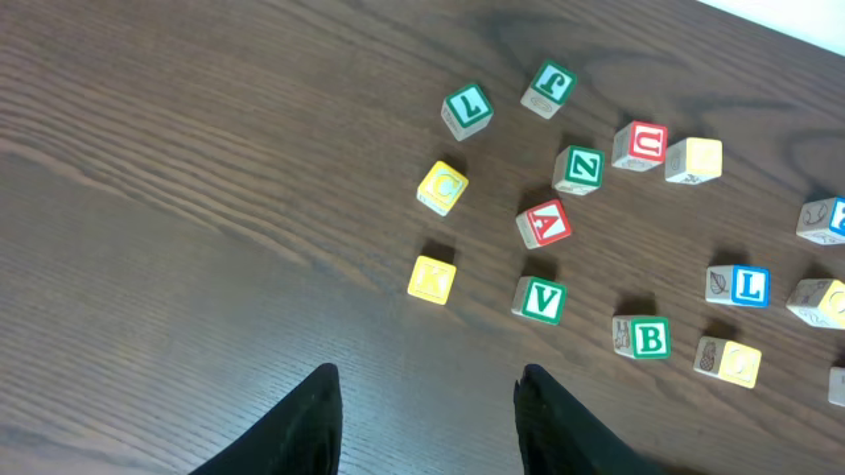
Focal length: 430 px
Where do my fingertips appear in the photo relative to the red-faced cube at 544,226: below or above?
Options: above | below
below
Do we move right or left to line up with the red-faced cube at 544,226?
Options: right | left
right
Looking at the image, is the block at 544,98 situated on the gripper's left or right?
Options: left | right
right
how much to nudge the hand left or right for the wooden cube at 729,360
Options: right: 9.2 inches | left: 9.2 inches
right: 9.2 inches
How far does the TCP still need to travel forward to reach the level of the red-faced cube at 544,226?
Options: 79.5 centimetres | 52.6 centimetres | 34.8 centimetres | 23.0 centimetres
23.0 centimetres
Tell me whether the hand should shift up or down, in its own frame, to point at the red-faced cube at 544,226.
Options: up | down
down
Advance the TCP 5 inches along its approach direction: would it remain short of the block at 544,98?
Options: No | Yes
Yes
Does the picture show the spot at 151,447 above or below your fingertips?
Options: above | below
below
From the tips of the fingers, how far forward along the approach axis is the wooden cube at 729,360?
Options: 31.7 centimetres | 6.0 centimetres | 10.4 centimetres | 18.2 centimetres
18.2 centimetres
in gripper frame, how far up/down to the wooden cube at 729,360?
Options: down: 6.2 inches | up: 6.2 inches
down: 6.2 inches
